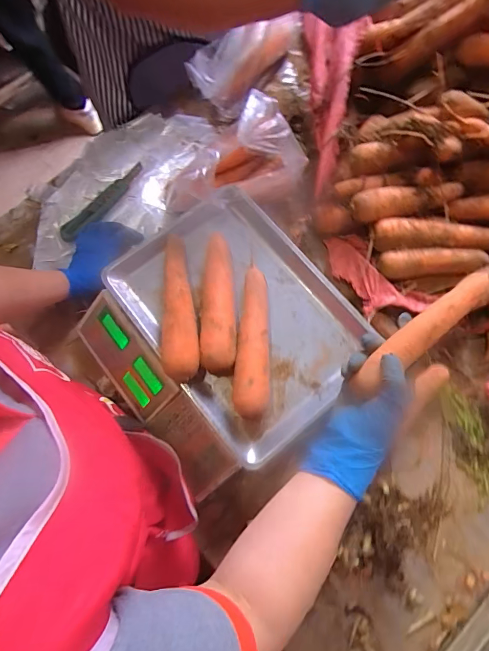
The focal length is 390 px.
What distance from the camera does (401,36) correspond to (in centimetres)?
64.7

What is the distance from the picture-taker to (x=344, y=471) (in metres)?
0.380

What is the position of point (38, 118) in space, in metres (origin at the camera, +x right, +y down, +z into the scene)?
(-0.949, -0.952, 1.775)

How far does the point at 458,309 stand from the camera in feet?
1.302

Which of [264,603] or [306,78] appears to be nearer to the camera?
[264,603]

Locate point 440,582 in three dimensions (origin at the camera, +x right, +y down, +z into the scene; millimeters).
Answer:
(267, 349, 525)

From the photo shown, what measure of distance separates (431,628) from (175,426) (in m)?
0.430

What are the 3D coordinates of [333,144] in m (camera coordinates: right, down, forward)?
(0.151, -0.307, 0.656)

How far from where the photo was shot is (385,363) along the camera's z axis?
0.389 metres

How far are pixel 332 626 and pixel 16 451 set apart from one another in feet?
1.647

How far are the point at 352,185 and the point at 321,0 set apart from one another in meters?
0.239

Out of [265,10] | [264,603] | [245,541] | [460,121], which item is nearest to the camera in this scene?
[264,603]

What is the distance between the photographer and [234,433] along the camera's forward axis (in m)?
0.487

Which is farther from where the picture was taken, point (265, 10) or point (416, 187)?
point (416, 187)

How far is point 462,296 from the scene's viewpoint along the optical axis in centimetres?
40.0

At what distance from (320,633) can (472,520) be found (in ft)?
0.852

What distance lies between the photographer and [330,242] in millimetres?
652

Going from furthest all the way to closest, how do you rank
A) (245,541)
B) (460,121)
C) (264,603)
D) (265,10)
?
(460,121) > (265,10) > (245,541) > (264,603)

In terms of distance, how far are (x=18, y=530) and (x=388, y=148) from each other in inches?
25.78

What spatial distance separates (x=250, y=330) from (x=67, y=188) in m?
0.460

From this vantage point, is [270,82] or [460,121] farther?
[270,82]

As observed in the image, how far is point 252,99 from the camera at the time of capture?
58.5 centimetres

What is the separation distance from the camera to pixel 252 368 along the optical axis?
18.37 inches
